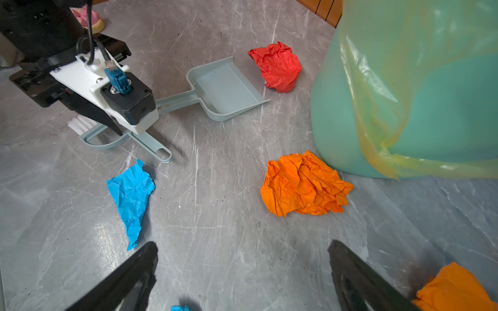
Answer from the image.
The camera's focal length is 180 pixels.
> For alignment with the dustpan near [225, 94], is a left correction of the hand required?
yes
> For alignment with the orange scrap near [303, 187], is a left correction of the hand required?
no
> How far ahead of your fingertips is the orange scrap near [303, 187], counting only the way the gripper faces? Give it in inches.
5.3 inches
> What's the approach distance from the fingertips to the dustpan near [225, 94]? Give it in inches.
11.0 inches
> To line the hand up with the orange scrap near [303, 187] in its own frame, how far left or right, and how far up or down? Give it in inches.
right: 3.4 inches and down: 2.6 inches
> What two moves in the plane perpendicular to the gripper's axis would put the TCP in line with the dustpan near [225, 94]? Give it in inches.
left: 1.1 inches and up: 1.0 inches
